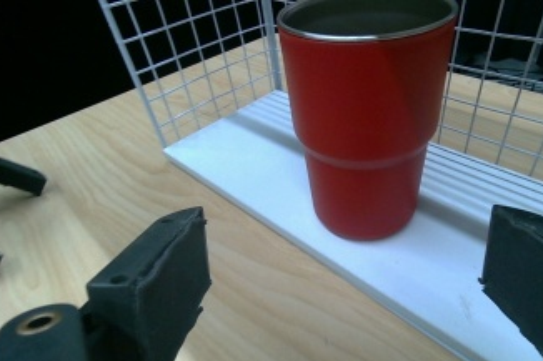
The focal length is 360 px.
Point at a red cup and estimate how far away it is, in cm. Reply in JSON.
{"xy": [362, 117], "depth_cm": 17.3}
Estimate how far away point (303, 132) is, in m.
0.198
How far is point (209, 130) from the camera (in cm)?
37.3
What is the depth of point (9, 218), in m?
0.312
